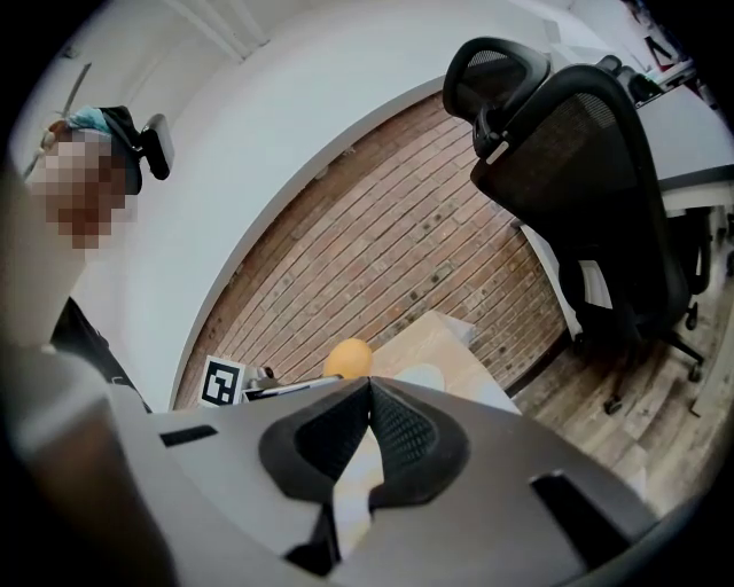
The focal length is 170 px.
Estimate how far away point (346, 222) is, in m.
0.69
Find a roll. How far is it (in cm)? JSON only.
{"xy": [346, 359], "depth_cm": 21.4}
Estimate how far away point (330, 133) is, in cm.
50.9
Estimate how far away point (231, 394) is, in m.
0.16
